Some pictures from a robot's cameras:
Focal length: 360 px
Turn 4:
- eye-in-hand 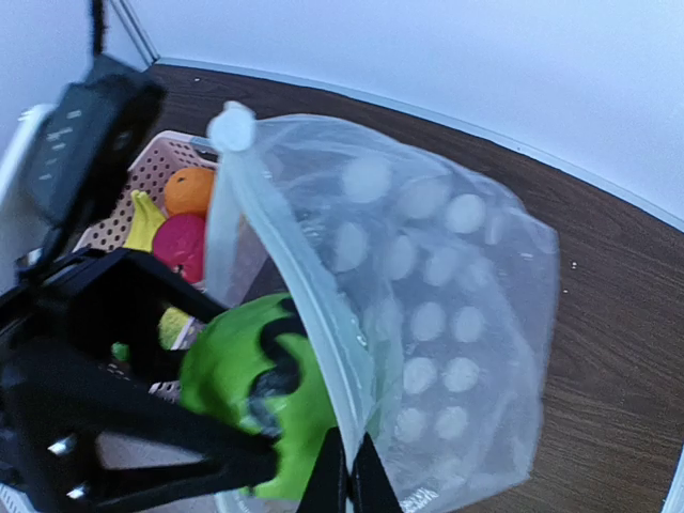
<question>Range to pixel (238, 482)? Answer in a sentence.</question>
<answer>Its depth is about 84 millimeters.</answer>
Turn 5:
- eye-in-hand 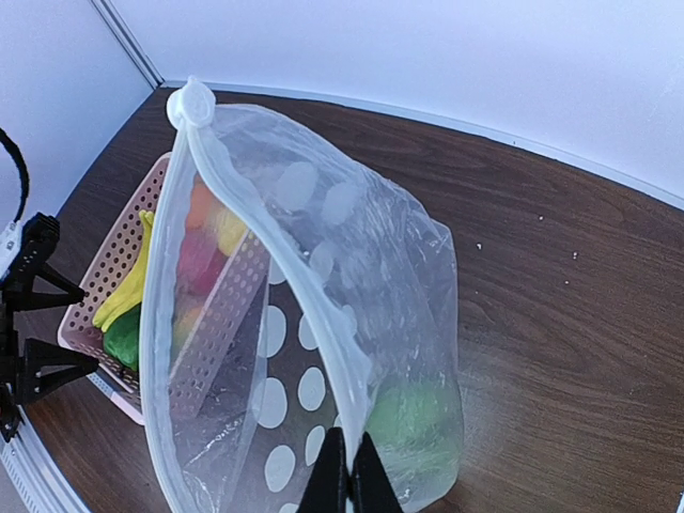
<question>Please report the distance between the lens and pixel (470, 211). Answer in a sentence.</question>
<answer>I'd estimate 401 millimeters.</answer>
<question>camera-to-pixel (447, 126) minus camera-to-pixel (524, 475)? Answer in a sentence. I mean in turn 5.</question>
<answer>Pixel (447, 126) is farther by 200 millimeters.</answer>
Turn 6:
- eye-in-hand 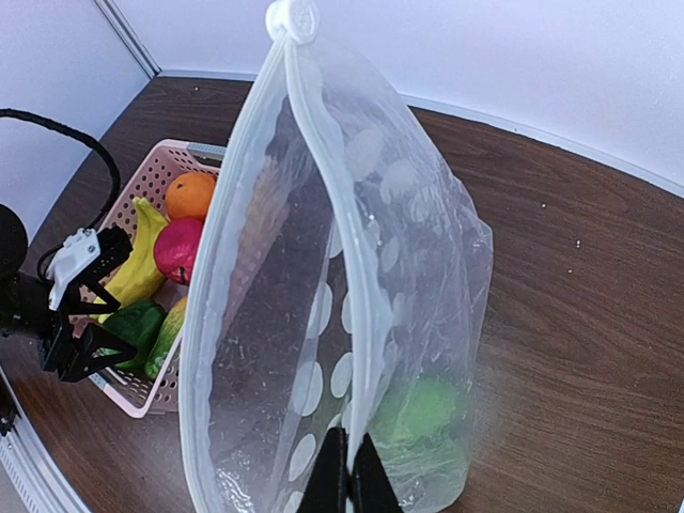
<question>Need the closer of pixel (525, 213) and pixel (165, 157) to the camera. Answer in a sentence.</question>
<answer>That's pixel (525, 213).</answer>
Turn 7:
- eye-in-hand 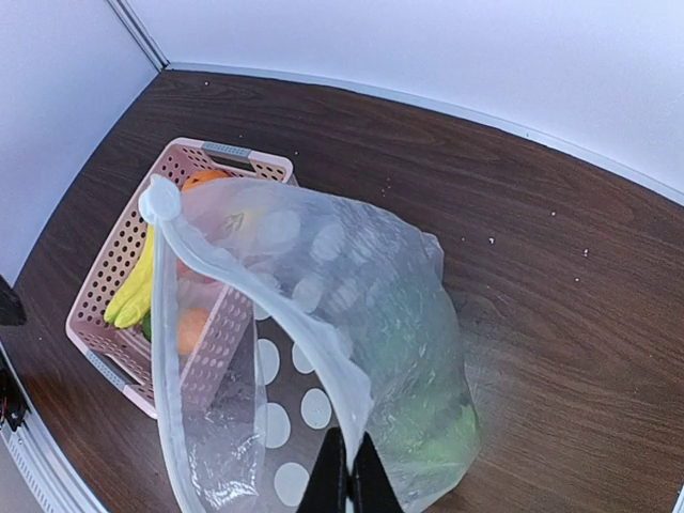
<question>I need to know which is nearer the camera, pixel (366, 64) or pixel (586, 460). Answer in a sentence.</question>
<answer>Pixel (586, 460) is nearer the lens.</answer>
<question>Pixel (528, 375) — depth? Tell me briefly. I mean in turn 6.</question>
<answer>Roughly 298 millimeters from the viewpoint.</answer>
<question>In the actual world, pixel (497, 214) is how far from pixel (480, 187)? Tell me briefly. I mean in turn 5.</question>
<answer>About 42 millimeters apart.</answer>
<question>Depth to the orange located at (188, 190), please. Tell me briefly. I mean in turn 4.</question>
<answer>Estimated at 383 millimeters.</answer>
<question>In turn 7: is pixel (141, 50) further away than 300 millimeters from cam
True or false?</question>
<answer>True</answer>
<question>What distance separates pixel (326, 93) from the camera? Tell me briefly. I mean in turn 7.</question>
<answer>Around 523 millimeters.</answer>
